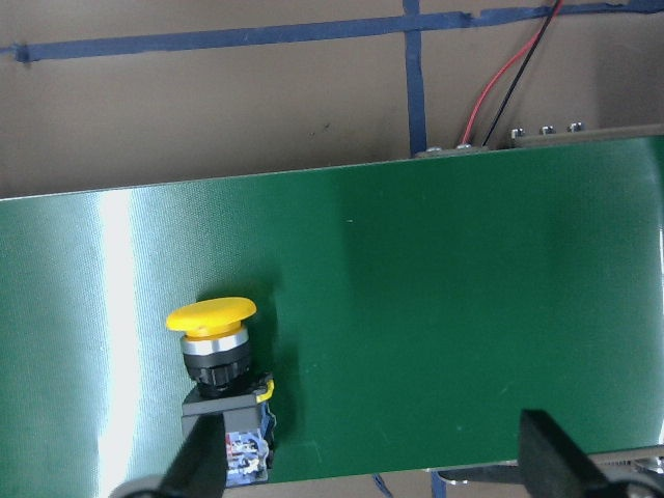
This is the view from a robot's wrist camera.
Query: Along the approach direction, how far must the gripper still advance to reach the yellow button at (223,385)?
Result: about 5.5 centimetres
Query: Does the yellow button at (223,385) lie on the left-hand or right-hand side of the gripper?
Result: left
